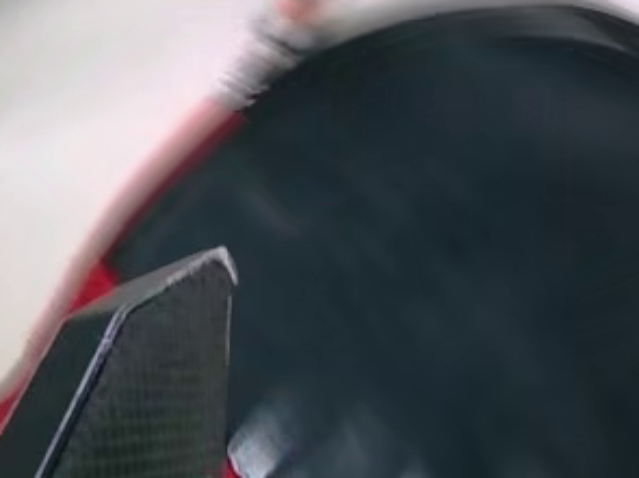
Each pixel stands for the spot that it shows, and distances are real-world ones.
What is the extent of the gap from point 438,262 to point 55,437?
147mm

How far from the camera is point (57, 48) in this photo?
0.929ft

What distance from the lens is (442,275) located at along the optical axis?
0.674ft

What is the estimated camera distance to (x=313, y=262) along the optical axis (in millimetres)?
212

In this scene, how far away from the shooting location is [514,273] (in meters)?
0.202

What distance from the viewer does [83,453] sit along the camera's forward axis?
0.070 meters

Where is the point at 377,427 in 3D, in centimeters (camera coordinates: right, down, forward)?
(1.3, 4.2, 19.2)

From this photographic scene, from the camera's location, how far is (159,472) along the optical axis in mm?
80

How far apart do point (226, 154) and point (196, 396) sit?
144 millimetres

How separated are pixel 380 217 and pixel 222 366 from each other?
0.118 metres

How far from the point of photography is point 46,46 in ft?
0.935

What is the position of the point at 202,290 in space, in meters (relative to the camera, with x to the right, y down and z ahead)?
(-0.013, 0.006, 0.100)

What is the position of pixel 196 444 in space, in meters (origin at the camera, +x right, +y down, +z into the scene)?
(-0.012, 0.021, 0.090)

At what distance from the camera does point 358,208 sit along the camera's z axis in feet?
0.710

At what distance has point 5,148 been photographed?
268 mm
